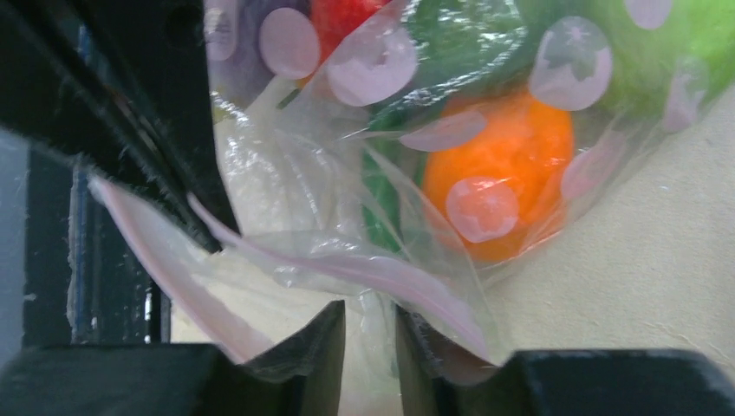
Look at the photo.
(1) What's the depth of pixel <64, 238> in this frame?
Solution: 10.8 in
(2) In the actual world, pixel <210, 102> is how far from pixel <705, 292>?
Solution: 9.2 in
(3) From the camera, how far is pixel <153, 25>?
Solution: 2.6 in
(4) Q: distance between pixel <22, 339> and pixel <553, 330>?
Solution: 14.8 in
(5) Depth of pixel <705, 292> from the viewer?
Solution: 7.2 in
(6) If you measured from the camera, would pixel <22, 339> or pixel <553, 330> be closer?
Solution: pixel <553, 330>
